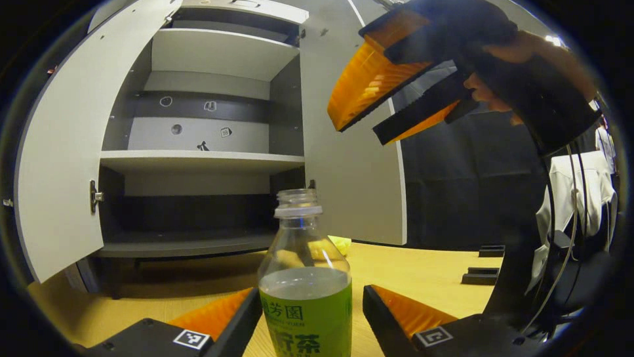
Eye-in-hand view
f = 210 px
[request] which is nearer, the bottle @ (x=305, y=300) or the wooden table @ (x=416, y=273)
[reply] bottle
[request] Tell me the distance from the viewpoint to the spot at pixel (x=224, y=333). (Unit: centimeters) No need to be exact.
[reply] 7
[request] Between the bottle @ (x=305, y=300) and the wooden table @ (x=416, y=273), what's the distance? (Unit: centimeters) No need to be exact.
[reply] 45
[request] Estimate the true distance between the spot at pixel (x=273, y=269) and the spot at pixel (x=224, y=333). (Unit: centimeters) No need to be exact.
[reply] 5
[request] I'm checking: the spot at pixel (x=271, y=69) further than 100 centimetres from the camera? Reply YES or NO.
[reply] NO
